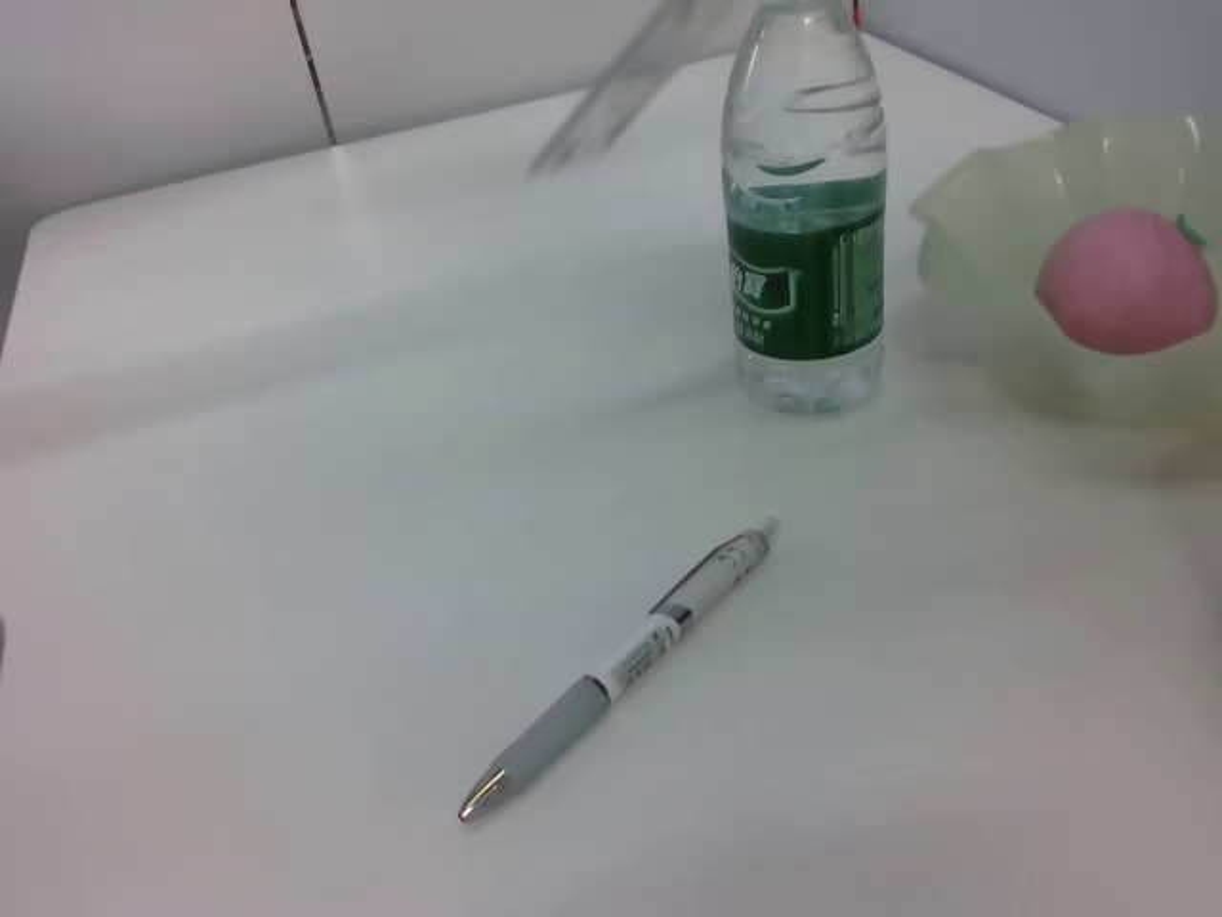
<question>I want to know how far the pen at pixel (711, 581) is from the camera.
[a] 388.5 centimetres
[b] 38.9 centimetres
[c] 83.8 centimetres
[d] 180.4 centimetres</question>
<answer>b</answer>
<question>Give me the direct distance from the pen at pixel (711, 581) to the bottle at pixel (804, 125).
[a] 7.4 centimetres
[b] 34.6 centimetres
[c] 16.0 centimetres
[d] 3.4 centimetres</question>
<answer>c</answer>
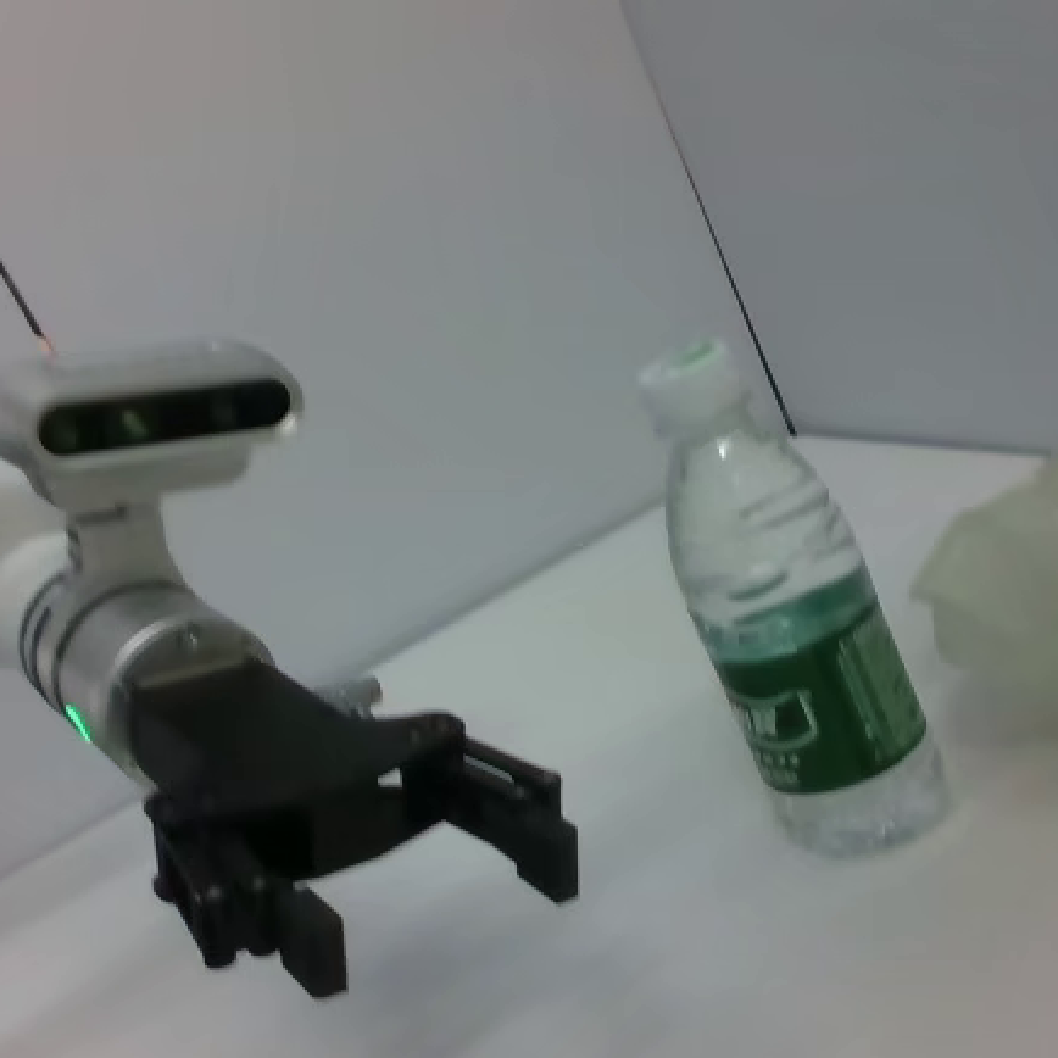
<question>I want to know how far the bottle at pixel (766, 559) is from the camera.
[a] 46.9 centimetres
[b] 88.3 centimetres</question>
<answer>a</answer>
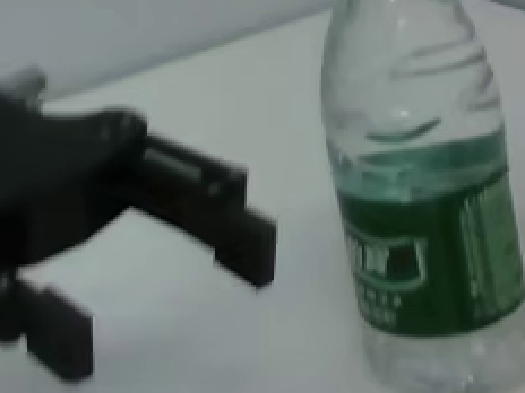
<question>I want to know how far the green label at pixel (435, 260) is from the camera.
[a] 9.3 centimetres
[b] 27.0 centimetres
[c] 46.0 centimetres
[d] 15.8 centimetres</question>
<answer>c</answer>
